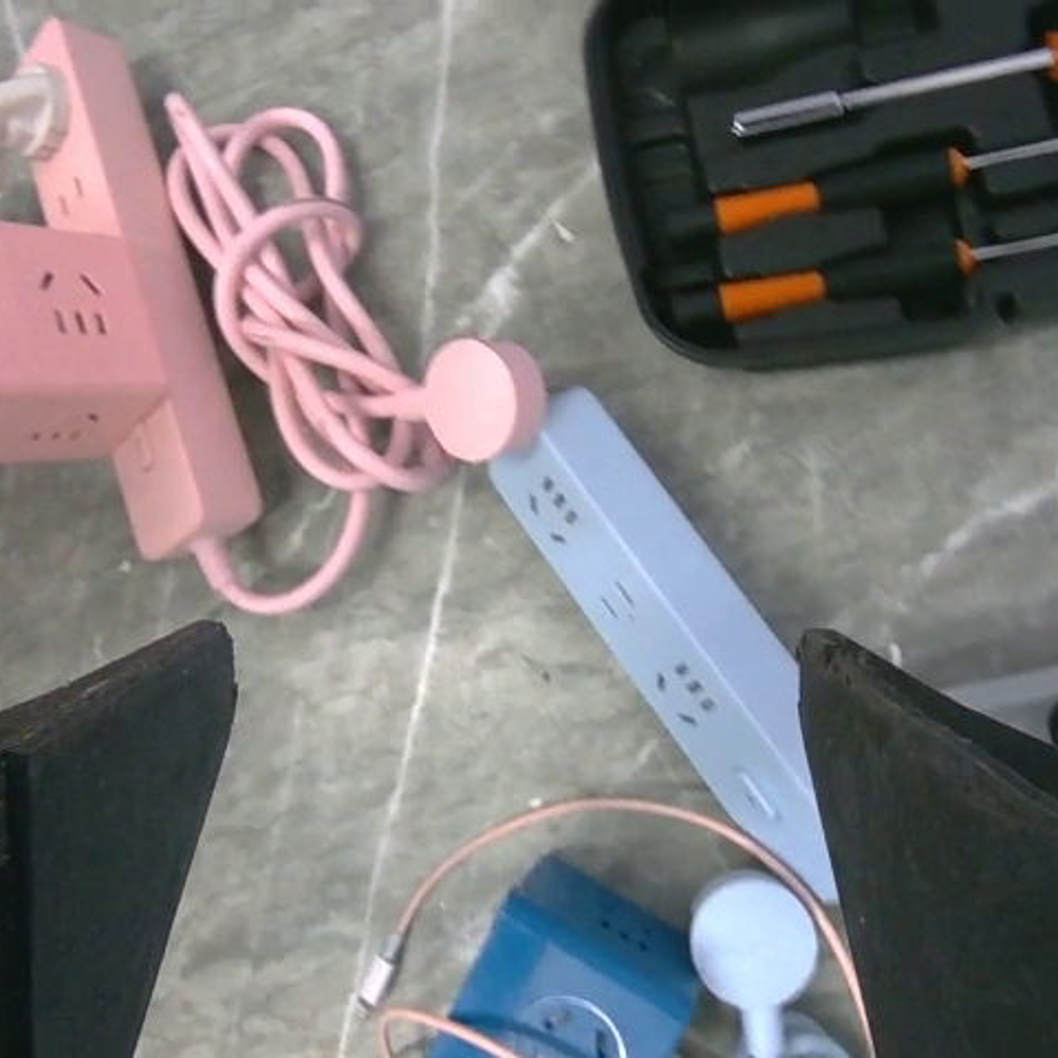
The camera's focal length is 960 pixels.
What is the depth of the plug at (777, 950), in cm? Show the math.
Real size ~ 3.5 cm
Edge pixels: (712, 990), (814, 928)
Apparent size = sqrt((814 - 712)**2 + (990 - 928)**2) = 119 px
Distance = focal length * real size / apparent size = 960 * 3.5 / 119 = 28.2 cm
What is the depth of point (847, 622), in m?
0.316
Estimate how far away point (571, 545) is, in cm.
30.5
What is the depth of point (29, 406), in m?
0.292
